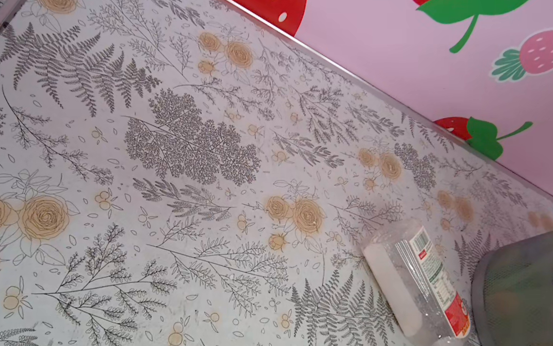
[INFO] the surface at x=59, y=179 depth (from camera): 28.2 cm
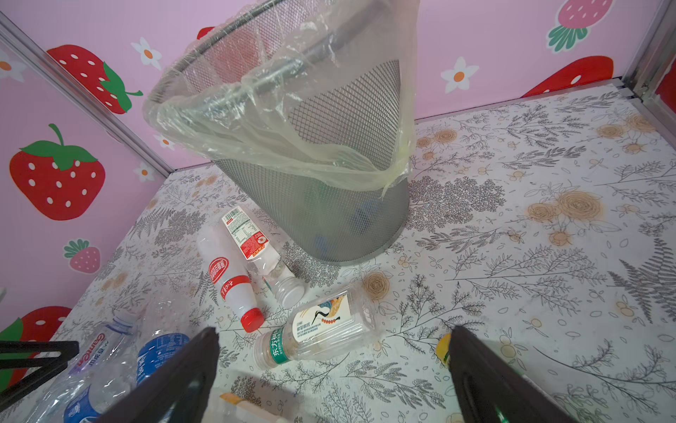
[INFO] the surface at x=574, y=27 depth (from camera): 38.3 cm
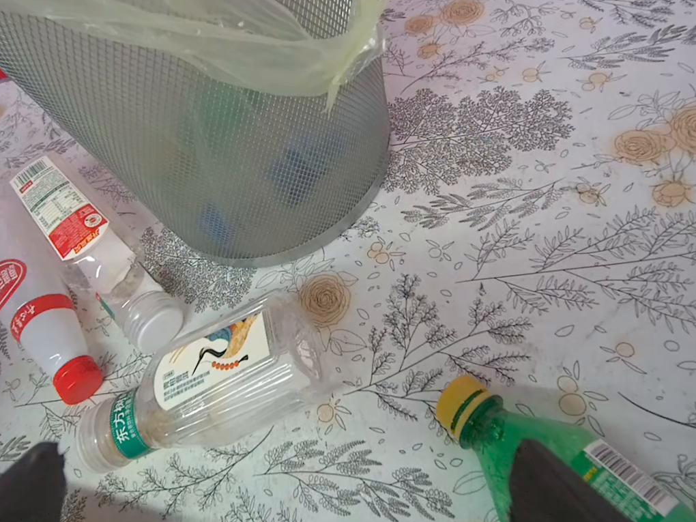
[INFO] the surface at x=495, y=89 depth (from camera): 39.2 cm
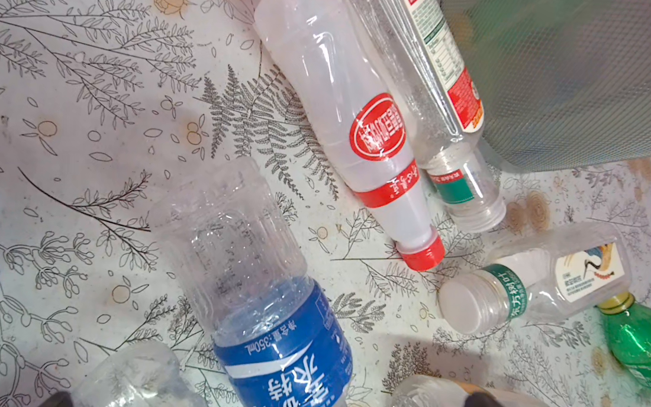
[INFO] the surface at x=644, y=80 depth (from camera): 27.6 cm
